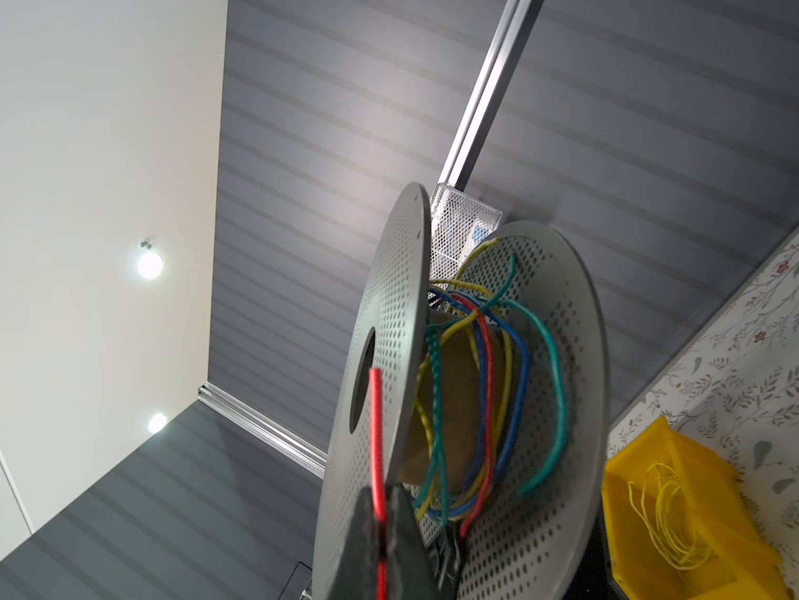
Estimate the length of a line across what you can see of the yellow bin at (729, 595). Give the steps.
Actual size ~ 14.5 cm
Opposite edges: (614, 575), (744, 507)
Size in the image = sqrt((744 - 614)**2 + (575 - 507)**2) = 147 px
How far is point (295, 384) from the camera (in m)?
0.968
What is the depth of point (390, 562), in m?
0.069
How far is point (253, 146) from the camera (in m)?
0.719
